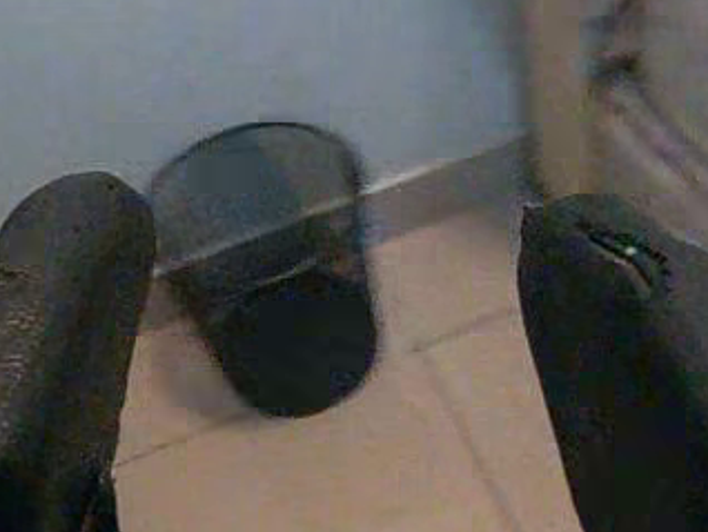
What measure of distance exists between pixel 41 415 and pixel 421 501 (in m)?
0.907

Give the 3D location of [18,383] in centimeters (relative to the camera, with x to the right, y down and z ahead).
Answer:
(-2.4, 0.8, 6.4)

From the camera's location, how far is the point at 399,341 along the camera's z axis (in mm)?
1037

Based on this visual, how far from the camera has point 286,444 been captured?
99.9 cm

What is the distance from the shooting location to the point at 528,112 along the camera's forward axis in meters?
1.145

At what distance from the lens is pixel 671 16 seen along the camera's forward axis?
80.3 cm

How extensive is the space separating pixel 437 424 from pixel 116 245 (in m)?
0.911

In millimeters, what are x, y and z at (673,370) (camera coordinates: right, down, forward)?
(23, 7, 71)

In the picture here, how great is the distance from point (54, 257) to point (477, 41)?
1.025m

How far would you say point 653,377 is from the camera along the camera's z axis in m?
0.074

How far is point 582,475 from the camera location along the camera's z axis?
91 mm

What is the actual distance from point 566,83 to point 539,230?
3.130 feet

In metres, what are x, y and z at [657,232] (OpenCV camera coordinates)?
(0.027, -0.003, 0.084)

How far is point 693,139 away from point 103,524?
2.747 feet

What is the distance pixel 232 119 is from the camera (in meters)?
1.022

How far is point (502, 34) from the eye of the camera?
1.057 m

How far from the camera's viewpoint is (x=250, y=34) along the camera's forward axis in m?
0.961

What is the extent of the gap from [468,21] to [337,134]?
0.200 meters
